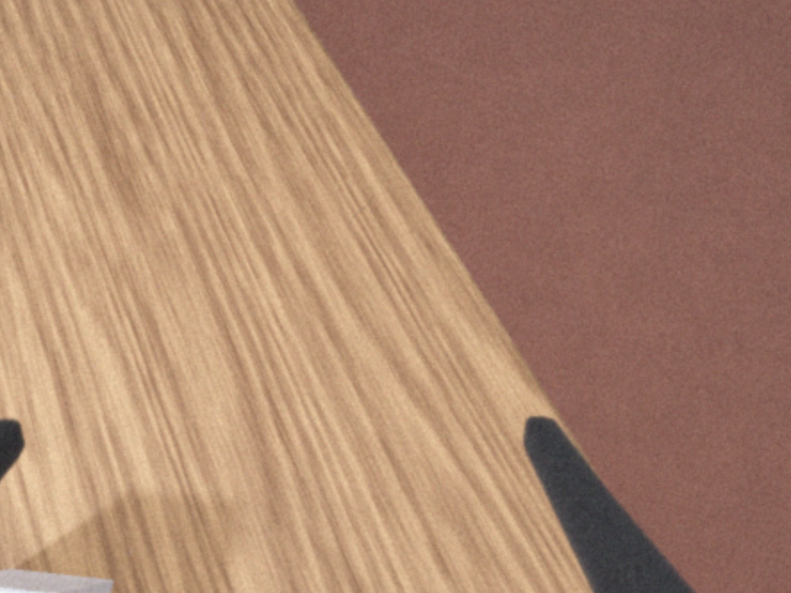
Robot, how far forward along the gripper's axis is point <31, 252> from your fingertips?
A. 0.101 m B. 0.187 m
B
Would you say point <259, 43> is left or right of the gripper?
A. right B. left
B
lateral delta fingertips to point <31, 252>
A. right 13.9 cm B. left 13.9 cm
B
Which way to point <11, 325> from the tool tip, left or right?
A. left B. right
A
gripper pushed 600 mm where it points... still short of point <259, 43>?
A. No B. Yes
A
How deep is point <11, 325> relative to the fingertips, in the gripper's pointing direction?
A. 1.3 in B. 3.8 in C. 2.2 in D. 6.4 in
D
